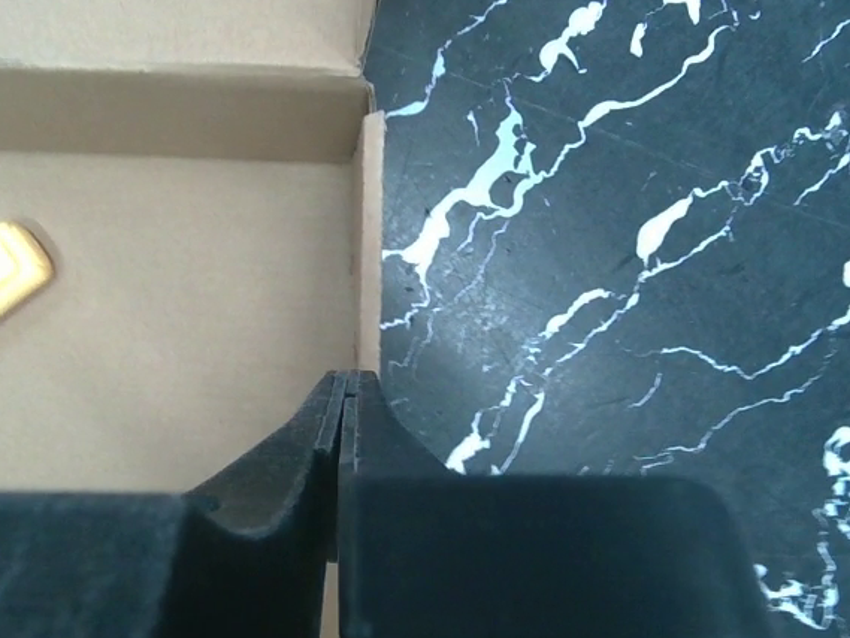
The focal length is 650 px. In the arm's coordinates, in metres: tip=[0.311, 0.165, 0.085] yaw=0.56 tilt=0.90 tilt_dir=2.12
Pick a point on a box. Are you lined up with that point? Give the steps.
Box: pixel (102, 91)
Going straight down, the gripper lands at: (351, 366)
Gap right in the picture ≈ -0.063 m
Gap up in the picture ≈ 0.075 m
Picture right, in the arm's axes = (cos(yaw), sin(yaw)) = (cos(0.56), sin(0.56)) = (0.847, 0.531)
Picture up, in the arm's axes = (-sin(yaw), cos(yaw)) = (-0.531, 0.847)
Move = gap right × picture right + gap up × picture up = -0.063 × (0.847, 0.531) + 0.075 × (-0.531, 0.847) = (-0.093, 0.030) m
New position = tip + move = (0.311, 0.165) + (-0.093, 0.030) = (0.218, 0.195) m
Length of the move = √((-0.093)² + 0.030²) = 0.098 m
Lined up (within 0.02 m)? 0.098 ≥ 0.02, so no
